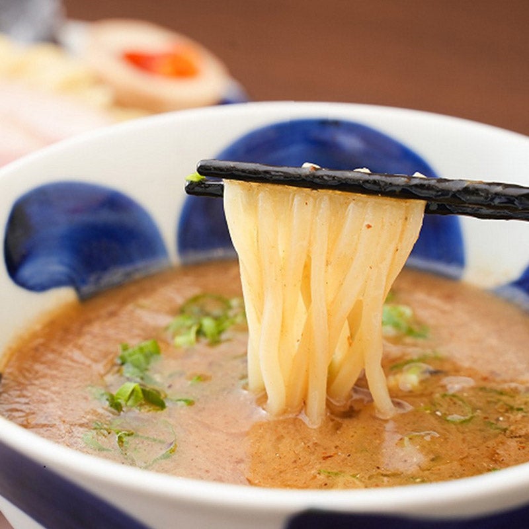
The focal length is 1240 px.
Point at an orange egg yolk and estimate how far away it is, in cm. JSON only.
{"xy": [166, 61], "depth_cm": 46.1}
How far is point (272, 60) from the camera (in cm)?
51.1
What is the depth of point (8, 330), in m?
0.281
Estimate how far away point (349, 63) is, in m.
0.511
